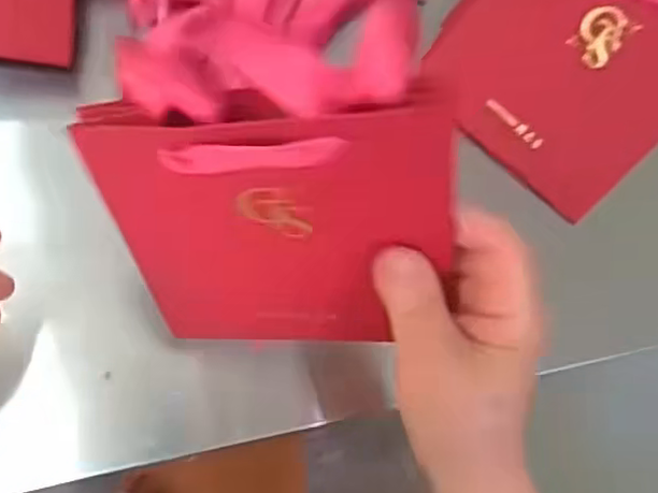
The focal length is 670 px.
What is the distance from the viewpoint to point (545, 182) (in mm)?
459

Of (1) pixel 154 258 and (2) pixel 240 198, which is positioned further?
(1) pixel 154 258

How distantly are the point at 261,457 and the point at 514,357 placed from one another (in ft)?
0.919

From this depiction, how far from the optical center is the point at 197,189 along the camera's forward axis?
0.269 m

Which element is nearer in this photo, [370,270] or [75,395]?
[370,270]

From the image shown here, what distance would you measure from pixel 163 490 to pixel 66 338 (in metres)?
0.139

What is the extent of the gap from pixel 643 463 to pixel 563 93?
122.8 cm

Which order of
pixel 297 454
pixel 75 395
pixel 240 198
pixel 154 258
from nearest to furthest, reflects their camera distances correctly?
pixel 240 198 < pixel 154 258 < pixel 75 395 < pixel 297 454

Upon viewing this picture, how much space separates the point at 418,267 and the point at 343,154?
6.3cm

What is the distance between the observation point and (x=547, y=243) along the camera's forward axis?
0.771m

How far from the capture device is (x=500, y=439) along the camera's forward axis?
28.4 centimetres

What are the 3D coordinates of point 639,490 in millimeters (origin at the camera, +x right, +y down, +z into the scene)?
(622, 510, 1437)

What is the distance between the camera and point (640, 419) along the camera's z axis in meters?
1.435

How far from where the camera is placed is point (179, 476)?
1.590 feet

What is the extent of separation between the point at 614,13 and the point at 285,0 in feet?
0.638

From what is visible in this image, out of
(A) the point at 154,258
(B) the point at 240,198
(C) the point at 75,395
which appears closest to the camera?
(B) the point at 240,198

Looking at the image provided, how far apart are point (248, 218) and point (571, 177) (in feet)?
0.845

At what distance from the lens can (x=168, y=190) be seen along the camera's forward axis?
0.269m

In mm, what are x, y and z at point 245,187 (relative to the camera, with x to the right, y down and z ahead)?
(-35, -22, 266)

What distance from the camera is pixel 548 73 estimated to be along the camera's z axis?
0.458 meters

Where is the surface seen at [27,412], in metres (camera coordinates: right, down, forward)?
(-0.211, 0.116, 0.428)

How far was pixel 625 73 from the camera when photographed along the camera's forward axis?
45.5 centimetres
